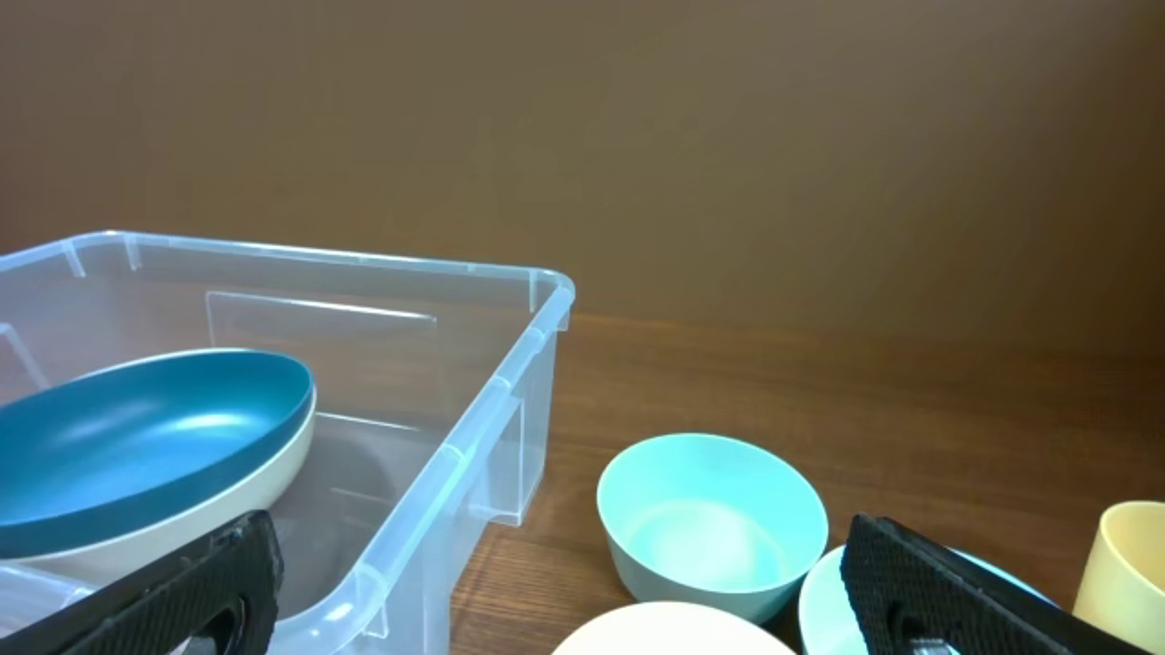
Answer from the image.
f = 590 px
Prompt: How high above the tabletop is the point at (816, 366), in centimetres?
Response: 0.0 cm.

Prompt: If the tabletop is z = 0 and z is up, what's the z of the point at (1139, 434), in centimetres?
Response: 0.0 cm.

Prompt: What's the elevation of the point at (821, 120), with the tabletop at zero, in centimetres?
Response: 20.8 cm.

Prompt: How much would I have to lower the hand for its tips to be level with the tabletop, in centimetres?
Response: 19.2 cm.

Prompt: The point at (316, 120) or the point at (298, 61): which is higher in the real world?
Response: The point at (298, 61).

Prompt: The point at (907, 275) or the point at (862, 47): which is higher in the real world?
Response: The point at (862, 47).

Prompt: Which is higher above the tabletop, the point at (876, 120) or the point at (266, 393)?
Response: The point at (876, 120).

